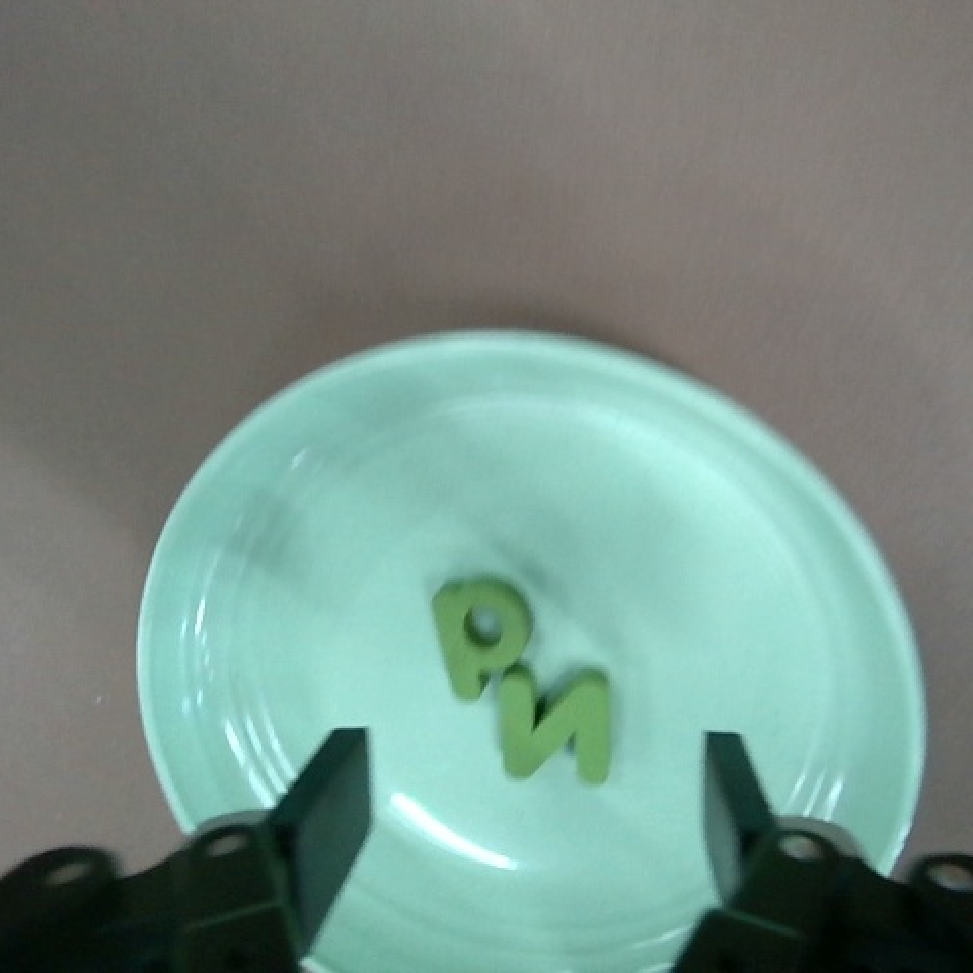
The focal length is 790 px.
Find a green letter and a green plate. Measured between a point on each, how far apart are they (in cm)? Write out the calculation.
Green letter: pixel (534, 730), depth ≈ 20.2 cm
Green plate: pixel (684, 562), depth ≈ 19.4 cm
Difference in the image plane ≈ 5.8 cm
Depth difference = 20.2 - 19.4 = 0.8 cm
Total distance = sqrt(difference in the image plane^2 + depth difference^2) = sqrt(5.8^2 + 0.8^2) = 5.9 cm
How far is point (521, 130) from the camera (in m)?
0.180
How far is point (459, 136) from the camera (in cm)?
18.3
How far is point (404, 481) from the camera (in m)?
0.198
